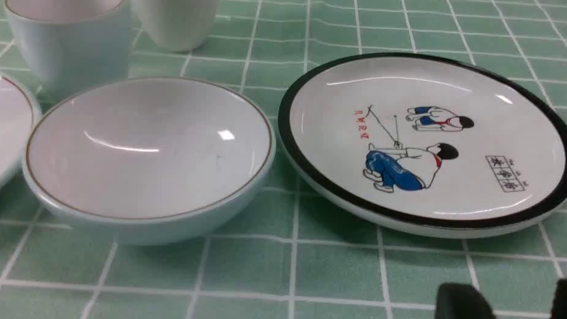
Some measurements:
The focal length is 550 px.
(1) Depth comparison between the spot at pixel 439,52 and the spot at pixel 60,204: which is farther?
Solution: the spot at pixel 439,52
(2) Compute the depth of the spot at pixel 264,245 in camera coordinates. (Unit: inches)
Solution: 12.1 in
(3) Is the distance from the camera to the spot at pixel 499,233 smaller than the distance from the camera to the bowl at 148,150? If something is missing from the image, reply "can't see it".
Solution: yes
